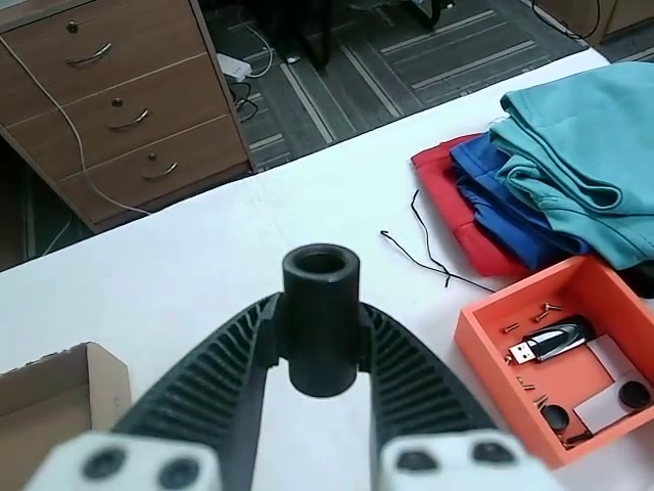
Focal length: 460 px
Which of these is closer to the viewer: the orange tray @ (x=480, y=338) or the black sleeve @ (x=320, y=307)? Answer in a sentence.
I'd say the black sleeve.
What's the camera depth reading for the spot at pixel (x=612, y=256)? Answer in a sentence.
The depth is 0.290 metres.
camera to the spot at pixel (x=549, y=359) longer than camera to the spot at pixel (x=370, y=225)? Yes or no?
no
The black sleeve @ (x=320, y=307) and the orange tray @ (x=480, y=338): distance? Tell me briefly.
Just about 0.191 metres.
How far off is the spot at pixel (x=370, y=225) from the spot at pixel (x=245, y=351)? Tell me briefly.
0.294 metres or so.
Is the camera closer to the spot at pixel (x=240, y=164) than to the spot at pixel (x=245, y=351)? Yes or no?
no
